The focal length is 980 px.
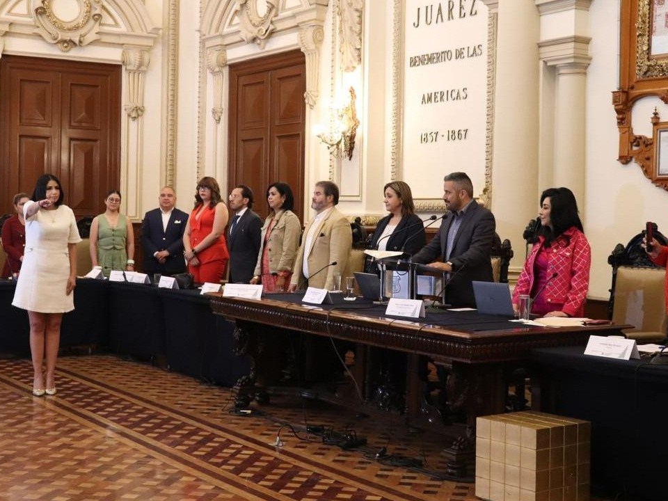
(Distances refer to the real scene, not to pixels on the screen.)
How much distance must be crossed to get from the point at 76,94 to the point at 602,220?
652 cm

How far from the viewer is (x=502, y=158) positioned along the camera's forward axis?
7209mm

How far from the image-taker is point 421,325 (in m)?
4.28

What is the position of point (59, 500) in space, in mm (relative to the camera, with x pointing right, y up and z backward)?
(-1099, -1002, -3919)

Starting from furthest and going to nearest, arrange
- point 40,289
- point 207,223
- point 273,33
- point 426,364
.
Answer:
point 273,33 → point 207,223 → point 40,289 → point 426,364

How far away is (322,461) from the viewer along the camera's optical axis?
183 inches

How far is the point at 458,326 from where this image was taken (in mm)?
4224

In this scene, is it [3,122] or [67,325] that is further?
[3,122]

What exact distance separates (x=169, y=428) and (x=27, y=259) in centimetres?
159

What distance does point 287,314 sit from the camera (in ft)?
16.9

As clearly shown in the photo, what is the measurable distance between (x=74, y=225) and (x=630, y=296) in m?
3.44

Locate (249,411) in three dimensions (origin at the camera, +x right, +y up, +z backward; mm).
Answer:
(-492, -937, -5717)

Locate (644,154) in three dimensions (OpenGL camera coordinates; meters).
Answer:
(2.05, 0.64, -6.55)

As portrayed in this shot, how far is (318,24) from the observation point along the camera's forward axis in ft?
30.8

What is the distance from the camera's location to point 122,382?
682cm

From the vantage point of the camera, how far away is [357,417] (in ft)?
18.7

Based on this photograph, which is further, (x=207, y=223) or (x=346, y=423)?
(x=207, y=223)

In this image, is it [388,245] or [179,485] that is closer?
[179,485]

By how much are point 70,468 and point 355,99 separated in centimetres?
520

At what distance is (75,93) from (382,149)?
13.5 feet

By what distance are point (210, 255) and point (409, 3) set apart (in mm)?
2832

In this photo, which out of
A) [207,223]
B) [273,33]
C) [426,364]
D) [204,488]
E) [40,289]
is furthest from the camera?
[273,33]

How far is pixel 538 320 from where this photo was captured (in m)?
4.49
